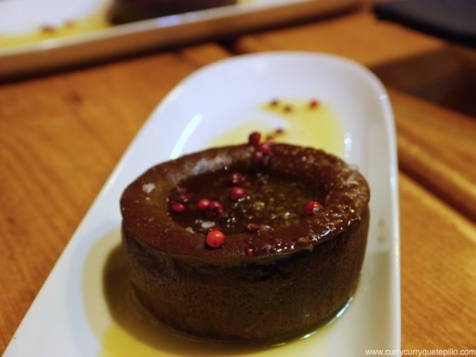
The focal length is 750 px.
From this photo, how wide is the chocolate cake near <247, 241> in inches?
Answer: 2.9 in.
